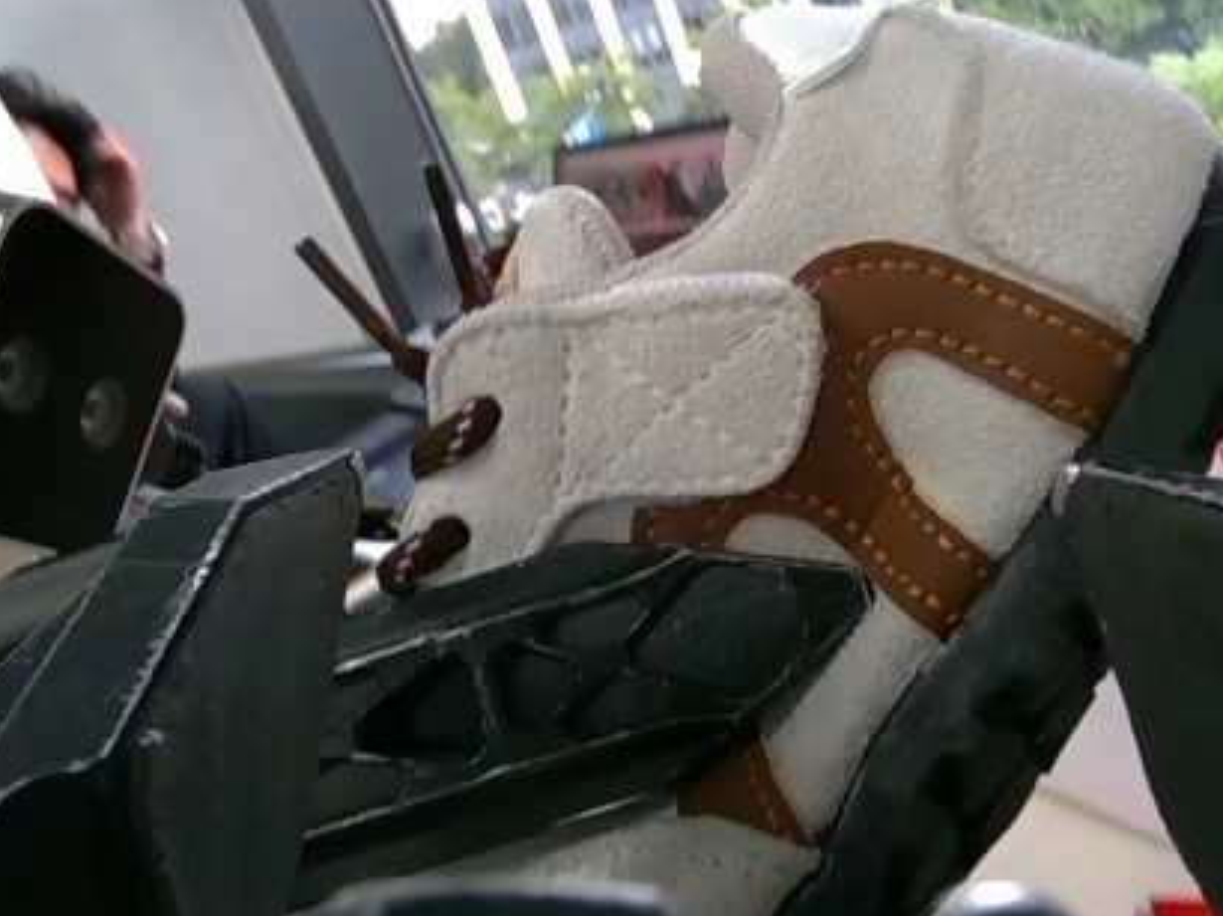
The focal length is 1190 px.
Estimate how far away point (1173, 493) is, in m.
0.087
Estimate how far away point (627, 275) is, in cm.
12.1
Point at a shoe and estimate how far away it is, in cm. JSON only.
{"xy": [863, 371], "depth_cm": 11.4}
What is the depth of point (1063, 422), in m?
0.112
